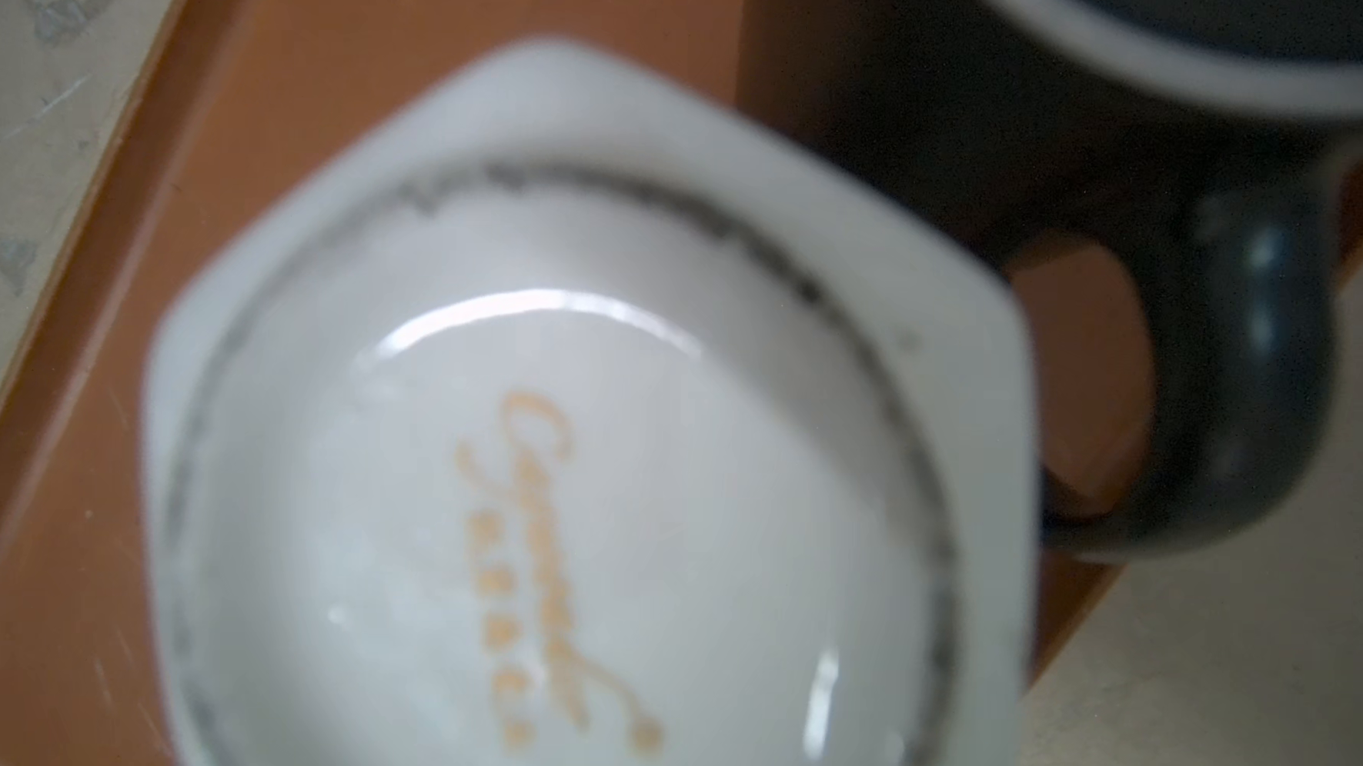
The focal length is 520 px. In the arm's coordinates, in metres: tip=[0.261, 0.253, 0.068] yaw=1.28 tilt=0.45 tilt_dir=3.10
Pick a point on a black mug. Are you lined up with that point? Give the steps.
Black mug: at (1153, 104)
Going straight down, the gripper lands at: (670, 596)
Error right in the image ≈ 0.044 m
Error up in the image ≈ 0.074 m
Image right, in the arm's axes = (cos(yaw), sin(yaw)) = (cos(1.28), sin(1.28)) = (0.287, 0.958)
Image up, in the arm's axes = (-sin(yaw), cos(yaw)) = (-0.958, 0.287)
Move = error right × image right + error up × image up = 0.044 × (0.287, 0.958) + 0.074 × (-0.958, 0.287) = (-0.058, 0.063) m
Target = tip + move = (0.261, 0.253) + (-0.058, 0.063) = (0.203, 0.316) m
Length of the move = √((-0.058)² + 0.063²) = 0.086 m
Lined up (within 0.02 m)? 0.086 ≥ 0.02, so no
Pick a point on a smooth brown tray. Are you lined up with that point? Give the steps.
Smooth brown tray: at (296, 47)
Going straight down, the gripper lands at: (670, 596)
Error right in the image ≈ -0.103 m
Error up in the image ≈ 0.143 m
Image right, in the arm's axes = (cos(yaw), sin(yaw)) = (cos(1.28), sin(1.28)) = (0.287, 0.958)
Image up, in the arm's axes = (-sin(yaw), cos(yaw)) = (-0.958, 0.287)
Move = error right × image right + error up × image up = -0.103 × (0.287, 0.958) + 0.143 × (-0.958, 0.287) = (-0.167, -0.058) m
Target = tip + move = (0.261, 0.253) + (-0.167, -0.058) = (0.094, 0.195) m
Length of the move = √((-0.167)² + (-0.058)²) = 0.177 m
Lined up (within 0.02 m)? 0.177 ≥ 0.02, so no
